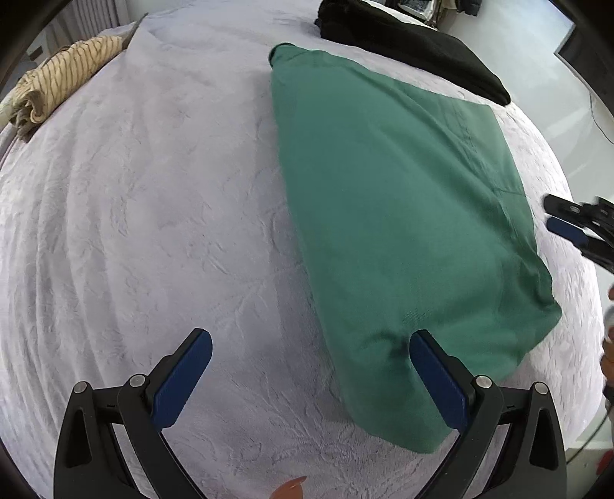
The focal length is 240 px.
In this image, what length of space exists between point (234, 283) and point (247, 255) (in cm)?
2.0

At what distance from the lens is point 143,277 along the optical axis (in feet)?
0.470

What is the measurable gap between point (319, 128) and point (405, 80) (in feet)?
0.620

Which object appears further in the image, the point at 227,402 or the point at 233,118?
the point at 233,118

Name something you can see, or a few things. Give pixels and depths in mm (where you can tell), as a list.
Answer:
- green garment (403, 215): 137 mm
- floor (537, 65)
- folded black garment (415, 42)
- pale bedspread (154, 211): 155 mm
- rolled striped beige garment (58, 85)

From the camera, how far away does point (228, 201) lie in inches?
6.27

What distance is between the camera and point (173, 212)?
15.5 cm

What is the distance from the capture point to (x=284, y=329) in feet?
0.467

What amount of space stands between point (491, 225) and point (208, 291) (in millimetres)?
225

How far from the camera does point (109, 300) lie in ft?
0.451

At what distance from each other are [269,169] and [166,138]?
0.372 feet

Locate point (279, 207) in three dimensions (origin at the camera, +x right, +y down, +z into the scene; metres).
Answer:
(-0.019, -0.038, 0.161)

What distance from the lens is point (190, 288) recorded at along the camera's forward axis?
0.473ft

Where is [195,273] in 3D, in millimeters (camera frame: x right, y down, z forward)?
(-74, 7, 147)

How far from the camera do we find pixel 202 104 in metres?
0.182

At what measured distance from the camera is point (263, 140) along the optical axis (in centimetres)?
17.3
